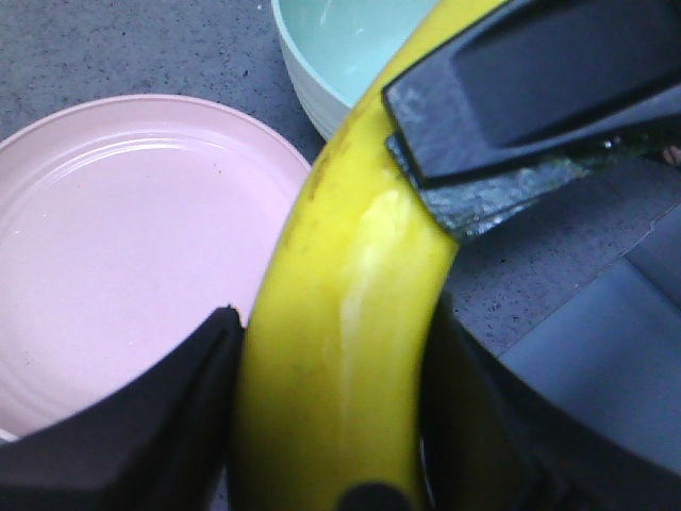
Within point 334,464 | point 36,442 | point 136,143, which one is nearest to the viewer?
point 36,442

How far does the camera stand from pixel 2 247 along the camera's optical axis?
27.7cm

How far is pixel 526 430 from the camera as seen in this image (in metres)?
0.076

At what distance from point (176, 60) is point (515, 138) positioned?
32.5 cm

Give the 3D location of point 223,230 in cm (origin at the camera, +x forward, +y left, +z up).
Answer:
(29.9, 6.7, 0.1)

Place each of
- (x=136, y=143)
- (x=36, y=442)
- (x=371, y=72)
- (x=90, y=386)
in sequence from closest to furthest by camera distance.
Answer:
(x=36, y=442) → (x=90, y=386) → (x=136, y=143) → (x=371, y=72)

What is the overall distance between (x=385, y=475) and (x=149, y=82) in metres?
0.324

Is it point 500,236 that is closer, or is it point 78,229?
point 78,229

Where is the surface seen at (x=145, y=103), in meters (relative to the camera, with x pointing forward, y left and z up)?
(0.312, 0.116, 0.076)

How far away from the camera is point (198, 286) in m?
0.280

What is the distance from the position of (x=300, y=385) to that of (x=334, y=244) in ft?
0.091

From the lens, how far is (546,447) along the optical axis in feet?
0.237

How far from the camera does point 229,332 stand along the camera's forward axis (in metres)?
0.109

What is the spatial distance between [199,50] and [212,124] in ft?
0.285

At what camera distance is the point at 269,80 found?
0.366 m

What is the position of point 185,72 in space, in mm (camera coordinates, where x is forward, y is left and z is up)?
(361, 107, 109)

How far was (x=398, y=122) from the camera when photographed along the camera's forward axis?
10.2 cm

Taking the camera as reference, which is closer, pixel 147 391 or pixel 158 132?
pixel 147 391

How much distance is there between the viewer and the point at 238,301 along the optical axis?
27.8cm

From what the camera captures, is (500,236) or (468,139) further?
(500,236)

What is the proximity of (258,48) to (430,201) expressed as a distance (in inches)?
12.40

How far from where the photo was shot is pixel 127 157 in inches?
12.31
